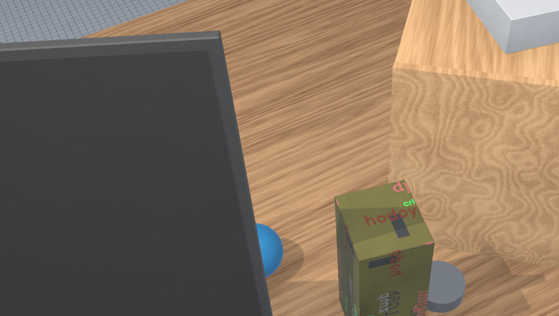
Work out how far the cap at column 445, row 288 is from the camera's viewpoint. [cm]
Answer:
78.8
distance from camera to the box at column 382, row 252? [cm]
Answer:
62.2
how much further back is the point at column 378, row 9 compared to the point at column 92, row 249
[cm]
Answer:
59.5
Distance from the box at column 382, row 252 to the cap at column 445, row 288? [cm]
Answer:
20.1
